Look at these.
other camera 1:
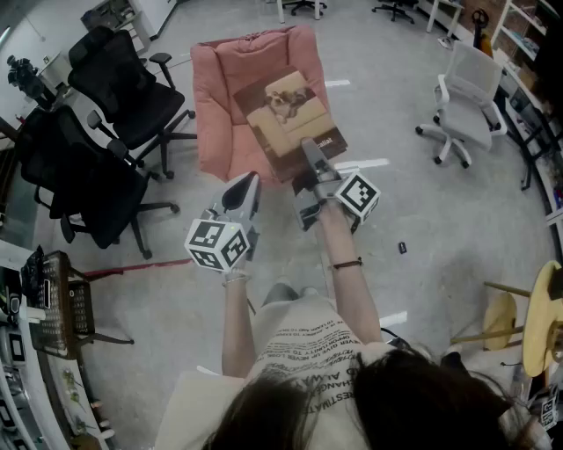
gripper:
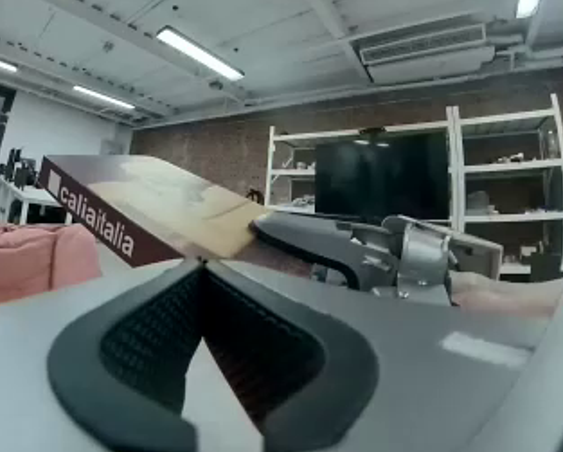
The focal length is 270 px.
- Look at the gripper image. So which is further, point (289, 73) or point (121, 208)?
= point (289, 73)
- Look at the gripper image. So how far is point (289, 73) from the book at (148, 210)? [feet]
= 14.1
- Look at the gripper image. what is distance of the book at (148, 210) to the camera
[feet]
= 0.6
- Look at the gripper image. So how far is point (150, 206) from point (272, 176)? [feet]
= 11.8
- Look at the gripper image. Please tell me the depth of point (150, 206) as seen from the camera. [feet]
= 0.7
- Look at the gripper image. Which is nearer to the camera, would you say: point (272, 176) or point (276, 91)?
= point (272, 176)
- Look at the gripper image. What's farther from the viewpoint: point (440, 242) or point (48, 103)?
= point (48, 103)
